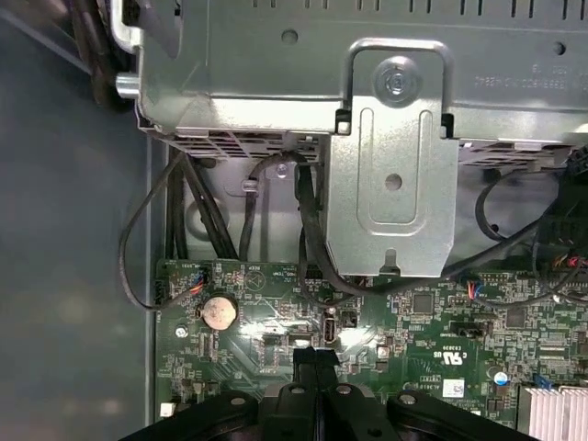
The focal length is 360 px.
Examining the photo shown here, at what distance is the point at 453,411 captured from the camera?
99 millimetres

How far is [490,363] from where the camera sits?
0.743 feet

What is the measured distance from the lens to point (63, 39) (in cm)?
12.9

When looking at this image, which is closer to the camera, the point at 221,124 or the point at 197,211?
the point at 221,124

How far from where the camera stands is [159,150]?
0.720ft

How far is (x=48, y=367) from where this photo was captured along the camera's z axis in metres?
0.128

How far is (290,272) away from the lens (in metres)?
0.224

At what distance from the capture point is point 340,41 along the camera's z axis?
13.4cm

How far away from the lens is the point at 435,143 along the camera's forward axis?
0.449 feet

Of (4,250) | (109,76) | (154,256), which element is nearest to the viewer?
(4,250)

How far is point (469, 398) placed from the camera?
22.8 cm

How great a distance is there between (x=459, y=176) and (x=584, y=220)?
91mm

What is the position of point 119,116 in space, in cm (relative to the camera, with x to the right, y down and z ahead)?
(-8.5, -5.3, 17.6)

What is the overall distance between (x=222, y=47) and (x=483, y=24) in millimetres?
98

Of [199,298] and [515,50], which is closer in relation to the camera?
[515,50]

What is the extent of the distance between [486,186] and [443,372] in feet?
0.401

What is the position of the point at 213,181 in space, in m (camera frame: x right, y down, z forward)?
(-0.053, -0.029, 0.238)

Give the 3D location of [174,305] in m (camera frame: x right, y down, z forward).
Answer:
(-0.074, 0.050, 0.224)

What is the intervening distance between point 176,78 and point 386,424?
0.107 meters

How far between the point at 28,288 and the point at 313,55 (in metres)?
0.128

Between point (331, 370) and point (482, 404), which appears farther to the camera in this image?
point (482, 404)

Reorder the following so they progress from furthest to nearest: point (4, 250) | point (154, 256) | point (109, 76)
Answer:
point (154, 256) > point (109, 76) > point (4, 250)

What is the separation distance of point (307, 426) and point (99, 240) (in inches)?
4.84
